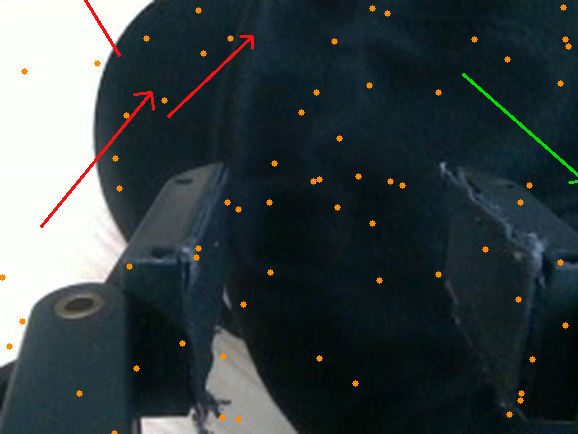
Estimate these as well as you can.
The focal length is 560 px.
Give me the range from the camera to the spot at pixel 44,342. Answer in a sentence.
From the viewpoint of this photo, the spot at pixel 44,342 is 6.2 cm away.
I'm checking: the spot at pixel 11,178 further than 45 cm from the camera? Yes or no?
No
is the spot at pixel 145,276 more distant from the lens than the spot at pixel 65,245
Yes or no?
No
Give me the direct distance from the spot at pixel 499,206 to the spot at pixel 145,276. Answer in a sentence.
Between the spot at pixel 499,206 and the spot at pixel 145,276, the distance is 5.5 cm.
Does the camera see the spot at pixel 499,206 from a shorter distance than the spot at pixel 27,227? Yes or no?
Yes
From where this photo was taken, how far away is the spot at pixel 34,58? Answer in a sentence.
Measured from the camera, the spot at pixel 34,58 is 23.0 cm away.
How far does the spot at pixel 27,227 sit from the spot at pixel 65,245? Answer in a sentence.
The straight-line distance between the spot at pixel 65,245 and the spot at pixel 27,227 is 1.6 cm.
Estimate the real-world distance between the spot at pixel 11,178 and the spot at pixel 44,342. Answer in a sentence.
The spot at pixel 44,342 lies at a distance from the spot at pixel 11,178 of about 17.1 cm.
